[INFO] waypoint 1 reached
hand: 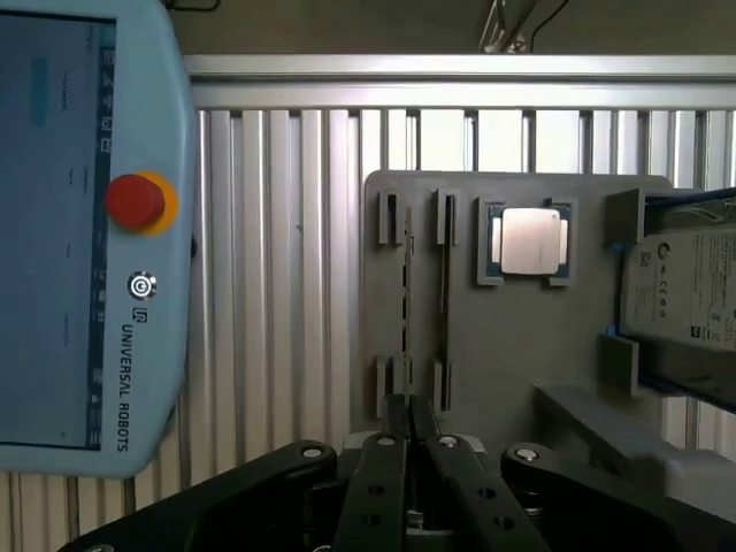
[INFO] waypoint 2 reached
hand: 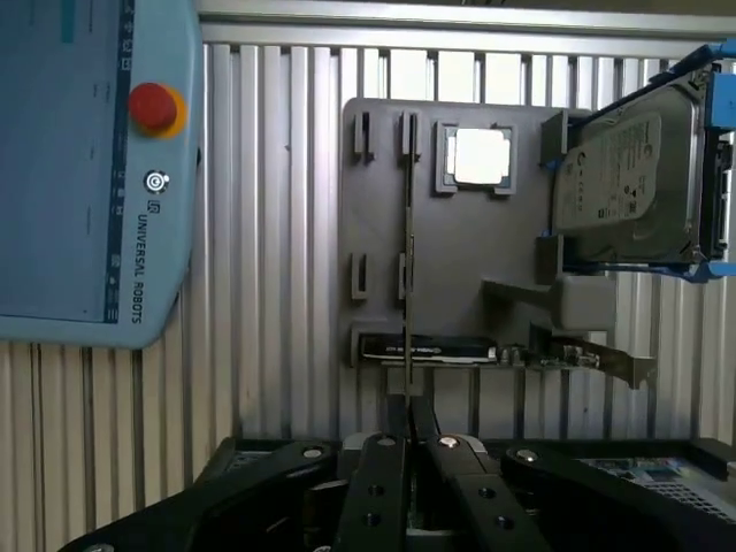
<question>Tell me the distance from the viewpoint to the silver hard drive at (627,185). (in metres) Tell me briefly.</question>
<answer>I'd say 0.276 meters.</answer>
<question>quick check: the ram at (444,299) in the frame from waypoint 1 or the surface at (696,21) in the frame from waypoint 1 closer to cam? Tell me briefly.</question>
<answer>The ram at (444,299) in the frame from waypoint 1.</answer>
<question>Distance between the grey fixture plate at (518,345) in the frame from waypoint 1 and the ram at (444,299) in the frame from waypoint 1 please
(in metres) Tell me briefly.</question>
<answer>Approximately 0.060 meters.</answer>
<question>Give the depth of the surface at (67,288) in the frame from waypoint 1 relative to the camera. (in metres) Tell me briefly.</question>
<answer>Somewhere near 0.277 meters.</answer>
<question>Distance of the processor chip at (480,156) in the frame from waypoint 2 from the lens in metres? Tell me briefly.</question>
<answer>Depth: 0.354 meters.</answer>
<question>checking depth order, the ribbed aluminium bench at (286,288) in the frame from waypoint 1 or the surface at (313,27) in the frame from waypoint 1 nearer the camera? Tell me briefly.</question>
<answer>Looks like the ribbed aluminium bench at (286,288) in the frame from waypoint 1.</answer>
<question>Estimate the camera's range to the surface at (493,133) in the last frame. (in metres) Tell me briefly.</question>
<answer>I'd say 0.354 meters.</answer>
